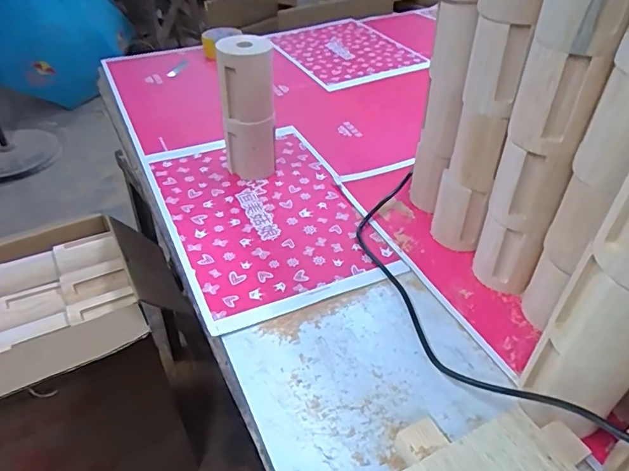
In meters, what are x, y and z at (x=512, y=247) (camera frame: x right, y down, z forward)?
(0.231, 0.014, 0.560)

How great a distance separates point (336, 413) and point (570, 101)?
36.8 centimetres

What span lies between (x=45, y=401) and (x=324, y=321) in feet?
1.659

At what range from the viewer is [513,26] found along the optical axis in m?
0.472

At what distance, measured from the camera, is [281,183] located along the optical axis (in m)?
0.773

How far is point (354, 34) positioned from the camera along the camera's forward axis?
1.376 metres

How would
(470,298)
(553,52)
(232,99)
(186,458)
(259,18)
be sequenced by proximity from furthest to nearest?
(259,18) > (186,458) > (232,99) > (470,298) > (553,52)

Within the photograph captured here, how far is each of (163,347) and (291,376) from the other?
99.0 cm

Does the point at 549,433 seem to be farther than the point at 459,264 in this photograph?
No

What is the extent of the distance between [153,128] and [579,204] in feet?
3.601

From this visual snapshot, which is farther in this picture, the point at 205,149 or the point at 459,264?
the point at 205,149

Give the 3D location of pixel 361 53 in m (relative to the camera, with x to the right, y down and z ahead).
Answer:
(0.122, -0.471, 1.242)

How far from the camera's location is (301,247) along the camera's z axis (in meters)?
0.656

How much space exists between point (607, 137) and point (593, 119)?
2.5 centimetres

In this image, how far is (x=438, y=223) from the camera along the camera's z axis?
66.6 cm

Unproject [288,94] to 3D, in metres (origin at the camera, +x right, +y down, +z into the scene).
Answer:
(-0.059, -0.320, 1.086)

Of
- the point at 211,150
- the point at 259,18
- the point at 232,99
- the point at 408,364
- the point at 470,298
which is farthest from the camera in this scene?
the point at 259,18

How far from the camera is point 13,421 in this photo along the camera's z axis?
2.423 ft

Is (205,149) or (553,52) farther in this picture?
(205,149)

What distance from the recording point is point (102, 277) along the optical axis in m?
0.807

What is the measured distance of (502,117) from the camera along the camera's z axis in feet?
1.730

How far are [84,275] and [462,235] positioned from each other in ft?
1.991

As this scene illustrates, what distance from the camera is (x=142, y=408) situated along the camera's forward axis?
885mm
